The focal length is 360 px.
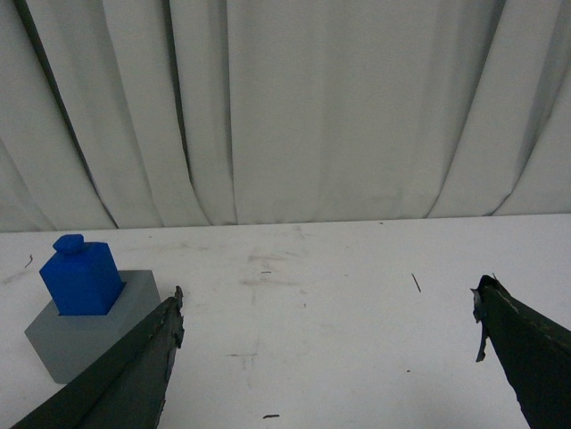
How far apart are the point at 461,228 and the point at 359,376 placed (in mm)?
362

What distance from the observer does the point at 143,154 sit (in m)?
0.53

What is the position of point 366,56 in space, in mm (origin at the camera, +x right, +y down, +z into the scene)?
(104, -210, 459)

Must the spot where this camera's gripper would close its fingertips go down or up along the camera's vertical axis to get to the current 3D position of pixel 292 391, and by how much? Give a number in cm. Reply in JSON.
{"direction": "down", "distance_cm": 15.1}

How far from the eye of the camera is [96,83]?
0.47m

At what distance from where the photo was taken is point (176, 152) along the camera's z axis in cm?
52.4

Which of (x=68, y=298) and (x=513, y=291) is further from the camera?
(x=513, y=291)

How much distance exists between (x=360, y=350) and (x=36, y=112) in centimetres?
52.7

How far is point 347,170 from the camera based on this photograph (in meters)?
0.56

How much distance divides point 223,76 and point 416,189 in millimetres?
354

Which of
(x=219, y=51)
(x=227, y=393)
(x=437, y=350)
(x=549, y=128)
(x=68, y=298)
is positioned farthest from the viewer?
(x=549, y=128)

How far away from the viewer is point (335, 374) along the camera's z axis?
0.37 m

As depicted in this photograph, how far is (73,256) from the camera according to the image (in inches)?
12.75

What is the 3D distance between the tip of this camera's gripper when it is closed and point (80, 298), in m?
0.31

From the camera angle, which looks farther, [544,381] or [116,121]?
[116,121]

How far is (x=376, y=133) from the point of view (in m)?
0.53

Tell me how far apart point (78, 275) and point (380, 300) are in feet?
1.15

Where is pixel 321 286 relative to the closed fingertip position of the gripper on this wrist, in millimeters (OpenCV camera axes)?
(42, 71, 393)

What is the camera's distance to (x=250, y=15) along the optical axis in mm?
422

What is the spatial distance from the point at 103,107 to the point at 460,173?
0.55 metres

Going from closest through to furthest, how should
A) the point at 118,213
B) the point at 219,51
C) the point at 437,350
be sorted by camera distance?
the point at 437,350 → the point at 219,51 → the point at 118,213

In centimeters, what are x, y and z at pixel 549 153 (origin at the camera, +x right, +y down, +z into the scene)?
(41.1, -10.2, 55.0)

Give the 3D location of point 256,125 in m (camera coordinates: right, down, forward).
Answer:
(-0.042, -0.132, 0.504)

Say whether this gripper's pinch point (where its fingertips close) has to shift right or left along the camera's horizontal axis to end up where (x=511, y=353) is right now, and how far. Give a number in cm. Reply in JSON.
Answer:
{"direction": "right", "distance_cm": 4.8}

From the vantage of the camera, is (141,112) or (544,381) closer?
(544,381)

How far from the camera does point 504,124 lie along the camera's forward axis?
1.696ft

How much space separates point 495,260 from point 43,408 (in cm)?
59.3
